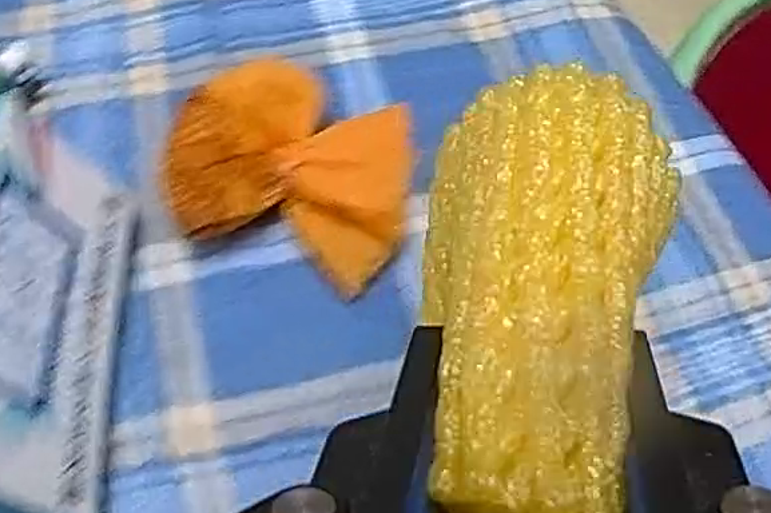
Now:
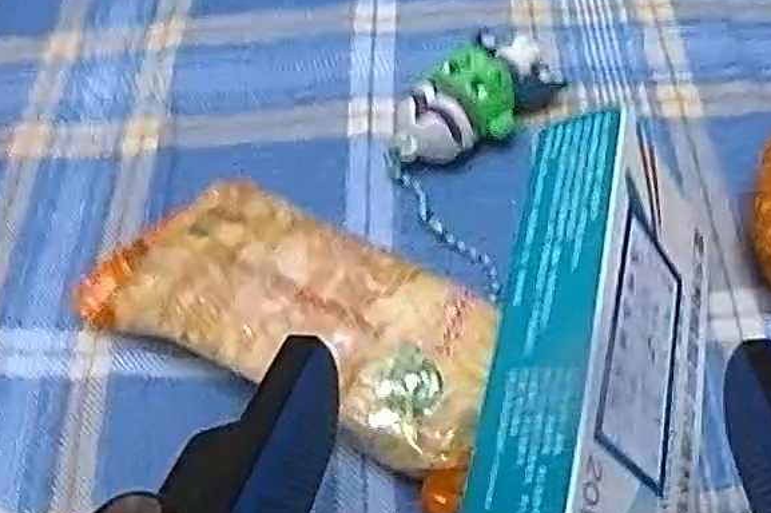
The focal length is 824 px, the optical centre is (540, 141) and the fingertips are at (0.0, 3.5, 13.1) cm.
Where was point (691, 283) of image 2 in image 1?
[96, 239]
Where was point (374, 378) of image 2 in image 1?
out of view
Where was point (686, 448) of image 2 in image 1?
[82, 378]
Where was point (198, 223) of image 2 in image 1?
out of view
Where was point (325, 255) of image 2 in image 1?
out of view
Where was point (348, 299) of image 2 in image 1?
out of view
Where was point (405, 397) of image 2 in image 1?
out of view
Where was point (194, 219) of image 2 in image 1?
out of view
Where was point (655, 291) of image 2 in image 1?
[33, 247]
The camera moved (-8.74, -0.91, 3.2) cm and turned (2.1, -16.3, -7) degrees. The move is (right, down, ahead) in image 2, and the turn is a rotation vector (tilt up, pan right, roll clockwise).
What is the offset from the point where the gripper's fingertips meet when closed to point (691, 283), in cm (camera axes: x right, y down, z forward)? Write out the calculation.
In image 1: (96, 239)
Lens distortion: too large to triangulate
Estimated depth ≈ 16.8 cm
Right of the camera = (x − centre x) × depth / focal length = (691 − 540) × 16.8 / 824 = 3.1 cm
Down from the camera = (y − centre y) × depth / focal length = (283 − 141) × 16.8 / 824 = 2.9 cm
From the fingertips = (right, down, depth) − fingertips = (3.1, 2.9, 16.8) − (0.0, 3.5, 13.1) = (3.1, -0.6, 3.7) cm
Between the fingers? no
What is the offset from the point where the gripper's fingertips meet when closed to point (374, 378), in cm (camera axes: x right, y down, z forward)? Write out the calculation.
In image 1: out of view, so can't triangulate
Estimated depth ≈ 14.8 cm
Right of the camera ≈ -3.1 cm
Down from the camera ≈ 4.4 cm
From the fingertips = (right, down, depth) − fingertips = (-3.1, 4.4, 14.8) − (0.0, 3.5, 13.1) = (-3.1, 0.9, 1.7) cm
Between the fingers? maybe
